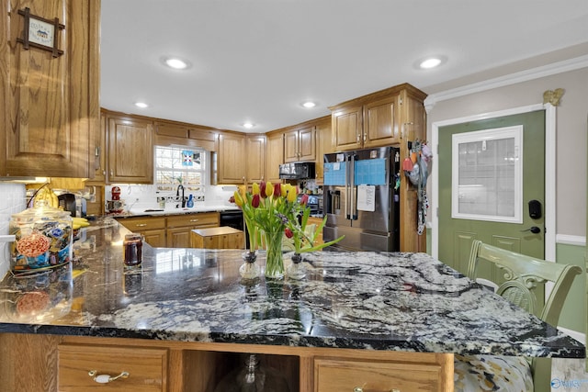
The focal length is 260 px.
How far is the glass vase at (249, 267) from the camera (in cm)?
107.0
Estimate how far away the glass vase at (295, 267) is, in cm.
109.6
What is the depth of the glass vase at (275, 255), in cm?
109.2
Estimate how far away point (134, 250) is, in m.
1.24
